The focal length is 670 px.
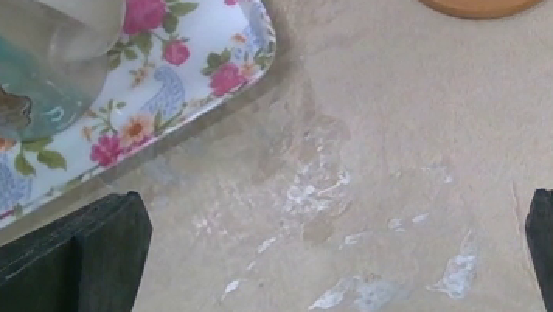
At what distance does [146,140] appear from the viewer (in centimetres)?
30.7

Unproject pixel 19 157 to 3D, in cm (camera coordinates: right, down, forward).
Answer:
(-12.0, 0.0, 33.7)

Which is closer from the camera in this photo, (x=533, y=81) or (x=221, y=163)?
(x=533, y=81)

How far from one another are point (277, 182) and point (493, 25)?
0.400 ft

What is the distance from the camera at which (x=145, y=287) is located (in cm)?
30.7

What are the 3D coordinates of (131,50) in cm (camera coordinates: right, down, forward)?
(-7.0, -5.2, 33.7)

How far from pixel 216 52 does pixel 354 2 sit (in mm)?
71

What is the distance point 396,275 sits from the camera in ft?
0.91

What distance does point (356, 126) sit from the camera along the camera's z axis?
0.30 m

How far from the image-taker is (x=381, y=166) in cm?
29.2

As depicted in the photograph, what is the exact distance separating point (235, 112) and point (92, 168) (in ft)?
0.23

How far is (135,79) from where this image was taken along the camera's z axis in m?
0.33

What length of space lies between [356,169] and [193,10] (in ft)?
0.38

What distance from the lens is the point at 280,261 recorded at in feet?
0.96

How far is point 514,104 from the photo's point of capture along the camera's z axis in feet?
0.93

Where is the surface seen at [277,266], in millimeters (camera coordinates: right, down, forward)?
(2, 46, 293)

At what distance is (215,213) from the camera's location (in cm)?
30.7

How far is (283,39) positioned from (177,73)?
5.3 centimetres

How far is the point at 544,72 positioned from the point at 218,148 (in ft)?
0.50
